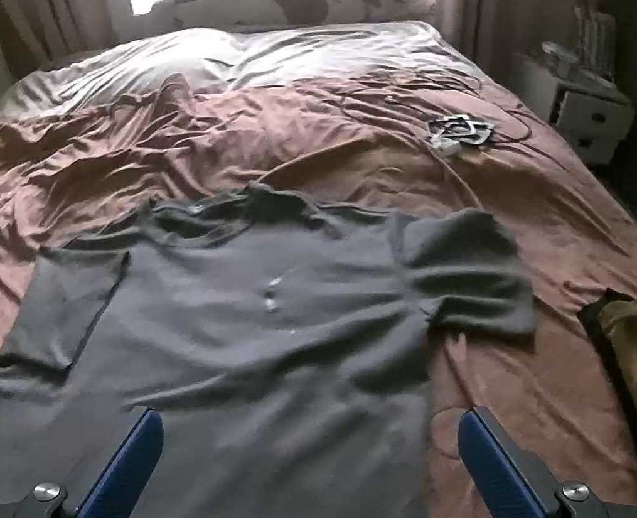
Input: Please tell me the depth of point [431, 353] as seen from the camera. (Unit: centimeters) No need to be exact. Number only.
Output: 40
Input: Please tell me the depth of point [168, 151] as seen from the camera. (Unit: centimeters) No need to be exact. Number only.
Output: 68
Input: Please tell me the depth of point [486, 78] as seen from the camera. (Unit: centimeters) No need to be exact. Number only.
Output: 100
